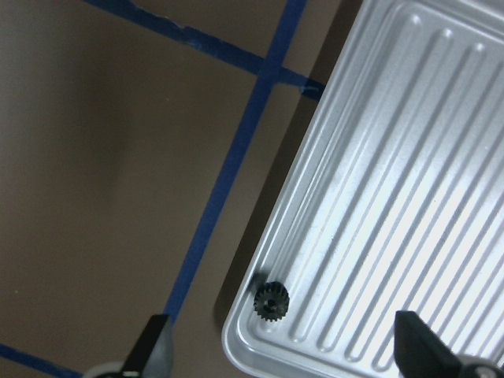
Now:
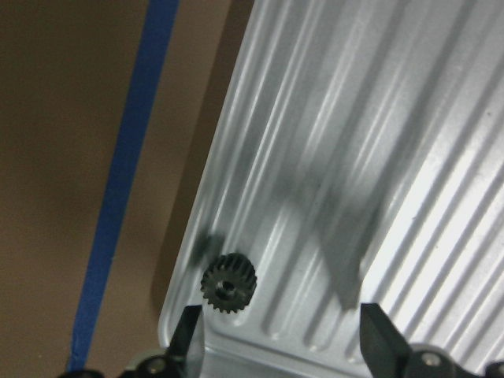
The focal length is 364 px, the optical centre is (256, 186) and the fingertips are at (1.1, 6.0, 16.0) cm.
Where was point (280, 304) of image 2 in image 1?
[303, 318]
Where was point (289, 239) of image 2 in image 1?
[311, 273]
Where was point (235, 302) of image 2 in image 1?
[277, 313]
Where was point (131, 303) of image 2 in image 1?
[200, 317]
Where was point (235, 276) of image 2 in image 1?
[278, 296]
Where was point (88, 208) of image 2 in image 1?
[179, 248]
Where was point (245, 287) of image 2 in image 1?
[283, 304]
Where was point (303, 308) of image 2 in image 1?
[318, 320]
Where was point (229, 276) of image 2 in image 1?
[274, 296]
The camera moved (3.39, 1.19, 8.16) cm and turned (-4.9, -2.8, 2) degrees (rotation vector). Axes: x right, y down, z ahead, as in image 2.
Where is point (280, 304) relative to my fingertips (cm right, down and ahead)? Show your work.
Match in image 1: (303, 318)
Lens distortion: small
Corrected for the turn = (303, 318) rotated by (4.9, 2.8, -2) degrees = (324, 283)
Disparity in x = 324 − 280 = 44 px
Pixels from centre = 324 − 256 = 68 px
Depth = (focal length × move right − pixels from centre × move ahead) ÷ disparity = (364 × 3.39 − 68 × 8.16) ÷ 44 = (1233.96 − 554.88) ÷ 44 = 679.08 ÷ 44 = 15.4 cm
Right of the camera = (x − centre x) × depth ÷ focal length = (280 − 256) × 15.4 ÷ 364 = 1.0 cm
Down from the camera = (y − centre y) × depth ÷ focal length = (304 − 186) × 15.4 ÷ 364 = 5.0 cm
Offset = (right, down, depth) − fingertips = (1.0, 5.0, 15.4) − (1.1, 6.0, 16.0) = (-0.1, -1.0, -0.6) cm
Between the fingers? maybe
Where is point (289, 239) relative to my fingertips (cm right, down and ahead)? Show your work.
Match in image 1: (311, 273)
Lens distortion: small
Corrected for the turn = (311, 273) rotated by (4.9, 2.8, -2) degrees = (331, 239)
Disparity in x = 331 − 289 = 42 px
Pixels from centre = 331 − 256 = 75 px
Depth = (focal length × move right − pixels from centre × move ahead) ÷ disparity = (364 × 3.39 − 75 × 8.16) ÷ 42 = (1233.96 − 612) ÷ 42 = 621.96 ÷ 42 = 14.8 cm
Right of the camera = (x − centre x) × depth ÷ focal length = (289 − 256) × 14.8 ÷ 364 = 1.3 cm
Down from the camera = (y − centre y) × depth ÷ focal length = (239 − 186) × 14.8 ÷ 364 = 2.2 cm
Offset = (right, down, depth) − fingertips = (1.3, 2.2, 14.8) − (1.1, 6.0, 16.0) = (0.2, -3.8, -1.2) cm
Between the fingers? no
